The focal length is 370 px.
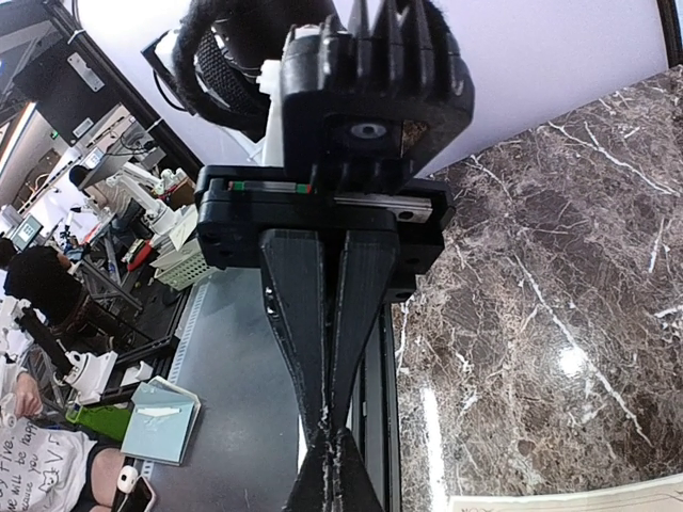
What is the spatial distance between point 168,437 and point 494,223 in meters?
0.626

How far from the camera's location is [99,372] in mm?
792

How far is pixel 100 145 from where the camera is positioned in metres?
3.586

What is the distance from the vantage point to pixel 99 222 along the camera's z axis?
9.658 feet

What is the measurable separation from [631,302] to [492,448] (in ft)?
0.682

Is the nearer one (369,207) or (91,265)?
(369,207)

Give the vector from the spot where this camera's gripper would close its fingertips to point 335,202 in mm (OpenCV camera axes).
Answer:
(1, -72, 37)

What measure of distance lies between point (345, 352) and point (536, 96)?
0.669m

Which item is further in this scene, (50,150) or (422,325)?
(50,150)

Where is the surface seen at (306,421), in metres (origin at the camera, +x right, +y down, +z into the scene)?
(-0.008, 0.053, 0.110)

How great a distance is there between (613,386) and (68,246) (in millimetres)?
3778

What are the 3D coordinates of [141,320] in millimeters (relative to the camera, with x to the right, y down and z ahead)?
(-1716, 574, 2972)

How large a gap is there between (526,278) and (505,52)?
405 millimetres

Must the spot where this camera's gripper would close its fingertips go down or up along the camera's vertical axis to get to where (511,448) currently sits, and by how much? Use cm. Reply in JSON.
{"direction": "down", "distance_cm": 12.6}

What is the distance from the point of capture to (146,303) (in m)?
3.179

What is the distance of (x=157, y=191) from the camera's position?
1.161 meters

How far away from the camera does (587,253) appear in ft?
1.176

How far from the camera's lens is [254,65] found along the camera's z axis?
14.9 cm

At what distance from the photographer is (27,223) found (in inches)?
99.16

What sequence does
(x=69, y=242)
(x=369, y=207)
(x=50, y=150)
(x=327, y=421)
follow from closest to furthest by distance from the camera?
(x=327, y=421) < (x=369, y=207) < (x=69, y=242) < (x=50, y=150)

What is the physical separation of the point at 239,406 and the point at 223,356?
133mm

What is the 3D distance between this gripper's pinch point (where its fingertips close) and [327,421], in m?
0.017

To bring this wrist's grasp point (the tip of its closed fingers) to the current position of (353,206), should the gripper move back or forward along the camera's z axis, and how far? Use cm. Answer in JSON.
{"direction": "forward", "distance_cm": 3.7}

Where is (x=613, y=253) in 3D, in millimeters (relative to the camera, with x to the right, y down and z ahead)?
(324, -4, 335)

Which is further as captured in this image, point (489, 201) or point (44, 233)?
point (44, 233)

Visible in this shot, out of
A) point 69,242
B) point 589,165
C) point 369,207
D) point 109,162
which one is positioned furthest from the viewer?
point 69,242

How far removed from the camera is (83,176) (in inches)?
110.78
